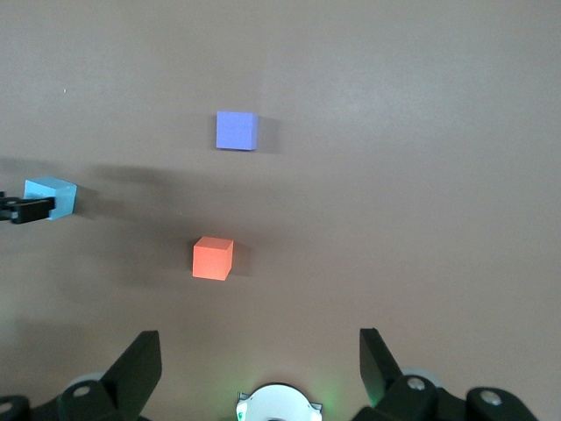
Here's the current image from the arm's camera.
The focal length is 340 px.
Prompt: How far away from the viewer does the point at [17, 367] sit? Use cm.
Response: The camera is 79.7 cm from the point at [17, 367].

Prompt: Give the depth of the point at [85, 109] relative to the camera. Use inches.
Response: Maybe 25.3 in.

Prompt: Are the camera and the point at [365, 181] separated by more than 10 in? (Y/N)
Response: Y

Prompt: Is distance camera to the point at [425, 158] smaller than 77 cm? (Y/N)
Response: Y

